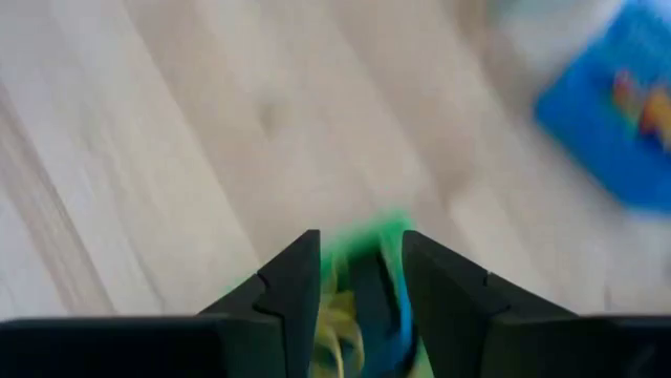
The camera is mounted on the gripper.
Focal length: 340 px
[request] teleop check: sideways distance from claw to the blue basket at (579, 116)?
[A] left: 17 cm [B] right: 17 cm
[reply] [B] right: 17 cm
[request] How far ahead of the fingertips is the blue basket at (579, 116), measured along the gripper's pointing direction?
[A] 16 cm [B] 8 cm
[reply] [A] 16 cm
